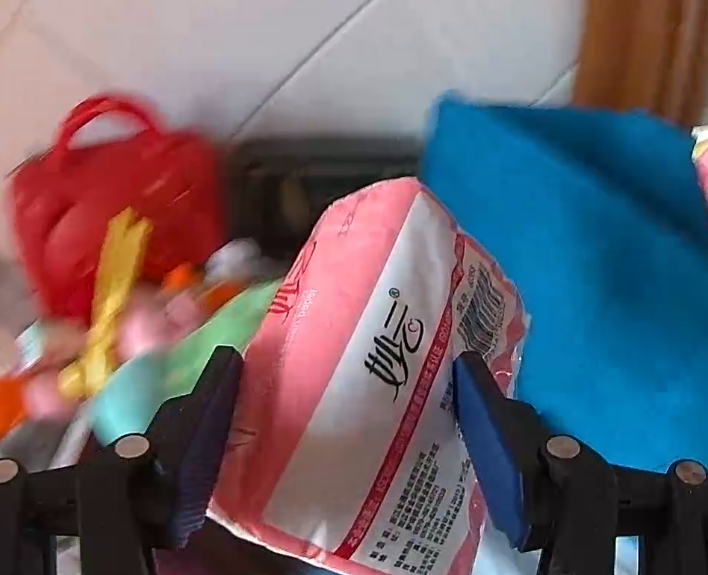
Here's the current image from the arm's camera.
Question: How far is it from the surface at (151, 265) over to the surface at (43, 21) in centimeters? Leave out the unit.
Answer: 39.1

Question: what depth is the surface at (151, 265) at
(Unit: centimeters) Leave out the unit.
Answer: 50.0

Question: distance camera the surface at (399, 481)
(Unit: centimeters) Leave out the unit.
Answer: 9.8

Question: Need depth of the surface at (635, 45) from the camera. (Unit: centimeters) Leave out the unit.
Answer: 73.2

Question: How much farther into the scene does the surface at (585, 69) lie than the surface at (556, 405) in centimeters? Leave out the unit.
Answer: 34.5

